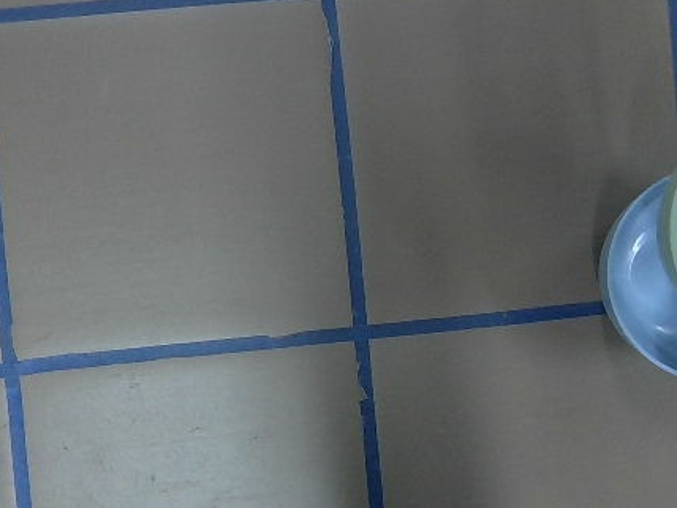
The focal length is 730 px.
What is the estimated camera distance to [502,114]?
0.520 meters

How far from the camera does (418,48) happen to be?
517 millimetres

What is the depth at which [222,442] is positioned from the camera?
49.4cm

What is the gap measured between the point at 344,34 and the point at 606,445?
1.112 ft

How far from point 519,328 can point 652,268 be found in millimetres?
93

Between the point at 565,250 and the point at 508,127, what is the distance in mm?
95

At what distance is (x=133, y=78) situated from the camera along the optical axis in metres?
0.500

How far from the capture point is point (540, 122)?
0.522 metres

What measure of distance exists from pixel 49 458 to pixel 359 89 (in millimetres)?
329

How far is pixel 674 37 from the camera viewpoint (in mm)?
533

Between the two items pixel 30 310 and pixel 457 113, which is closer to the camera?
pixel 30 310

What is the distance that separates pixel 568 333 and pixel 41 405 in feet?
1.200

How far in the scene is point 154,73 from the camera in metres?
0.501

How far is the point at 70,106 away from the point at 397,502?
1.154ft

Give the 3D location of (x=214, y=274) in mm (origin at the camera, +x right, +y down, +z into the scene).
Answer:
(-85, 14, 499)

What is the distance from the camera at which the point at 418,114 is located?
515 mm

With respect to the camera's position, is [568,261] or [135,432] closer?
[135,432]

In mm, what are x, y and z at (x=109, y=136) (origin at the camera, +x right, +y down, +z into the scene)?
(-156, -80, 497)

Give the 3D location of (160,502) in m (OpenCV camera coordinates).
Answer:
(-0.121, 0.169, 0.488)

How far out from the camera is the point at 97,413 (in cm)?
48.7
